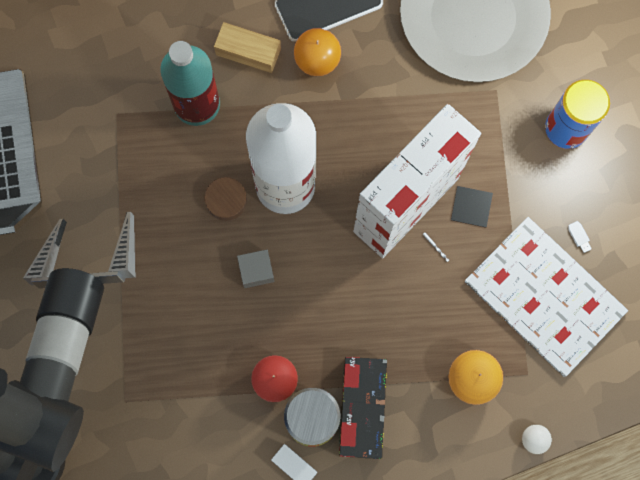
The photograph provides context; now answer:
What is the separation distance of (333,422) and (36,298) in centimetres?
47.5

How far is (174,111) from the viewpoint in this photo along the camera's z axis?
159.1 centimetres

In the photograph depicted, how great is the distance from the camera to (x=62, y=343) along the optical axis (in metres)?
1.225

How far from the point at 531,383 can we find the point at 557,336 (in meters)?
0.076

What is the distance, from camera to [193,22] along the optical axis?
5.327ft

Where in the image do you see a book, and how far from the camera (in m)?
[546, 296], 1.526 m

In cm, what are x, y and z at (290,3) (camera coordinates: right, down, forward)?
(-4.5, -36.1, 162.3)

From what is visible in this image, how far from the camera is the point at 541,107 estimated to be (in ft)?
5.246

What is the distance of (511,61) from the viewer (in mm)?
1597

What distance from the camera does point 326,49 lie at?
61.01 inches

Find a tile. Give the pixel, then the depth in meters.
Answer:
(471, 206), 1.561 meters

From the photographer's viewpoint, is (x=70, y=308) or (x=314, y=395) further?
(x=314, y=395)

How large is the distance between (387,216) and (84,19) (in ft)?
2.010

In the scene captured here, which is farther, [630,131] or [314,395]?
[630,131]

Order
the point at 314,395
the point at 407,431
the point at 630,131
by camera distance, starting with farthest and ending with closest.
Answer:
the point at 630,131, the point at 407,431, the point at 314,395

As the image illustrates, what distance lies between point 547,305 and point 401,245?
0.226 m

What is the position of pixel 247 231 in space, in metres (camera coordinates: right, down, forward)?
(-0.106, -0.012, 1.553)

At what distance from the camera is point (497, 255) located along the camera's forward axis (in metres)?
1.538

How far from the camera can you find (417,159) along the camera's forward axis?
4.427ft
